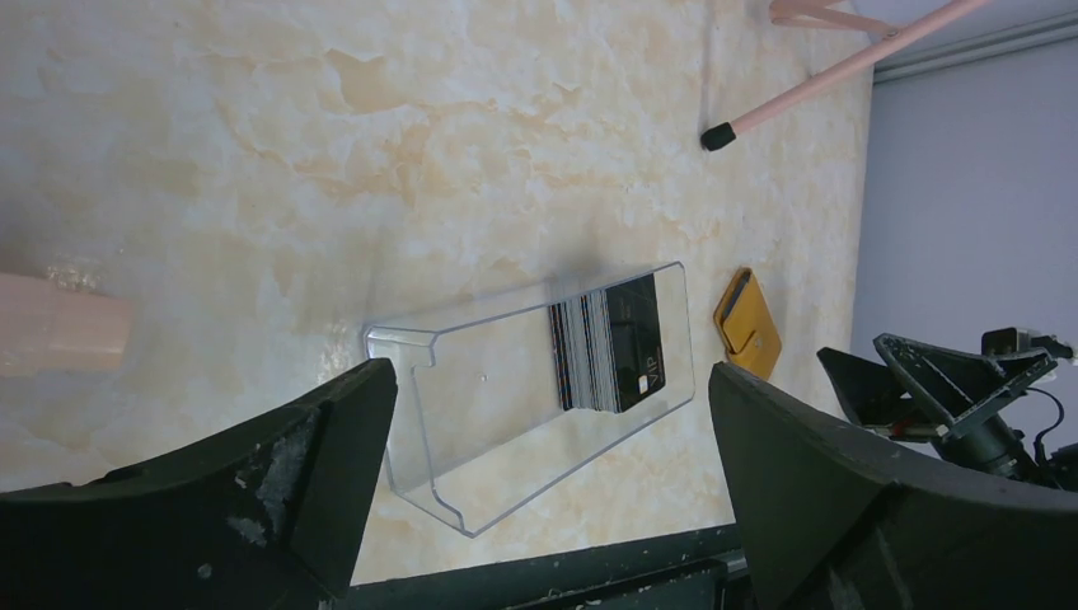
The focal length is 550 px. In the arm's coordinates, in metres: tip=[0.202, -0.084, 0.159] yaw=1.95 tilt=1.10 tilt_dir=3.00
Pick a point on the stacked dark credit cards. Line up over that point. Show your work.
Stacked dark credit cards: at (610, 346)
Where the gripper would land: (321, 349)
Error right in the image ≈ 0.161 m
Error up in the image ≈ -0.003 m
Image right, in the arm's axes = (cos(yaw), sin(yaw)) = (cos(1.95), sin(1.95)) = (-0.370, 0.929)
Image up, in the arm's axes = (-sin(yaw), cos(yaw)) = (-0.929, -0.370)
Move = error right * image right + error up * image up = 0.161 * (-0.370, 0.929) + (-0.003) * (-0.929, -0.370) = (-0.057, 0.151) m
Goal = tip + move = (0.202, -0.084) + (-0.057, 0.151) = (0.145, 0.067) m
Distance to move = sqrt((-0.057)^2 + 0.151^2) = 0.161 m
Lined up already (within 0.02 m)? 0.161 >= 0.02, so no
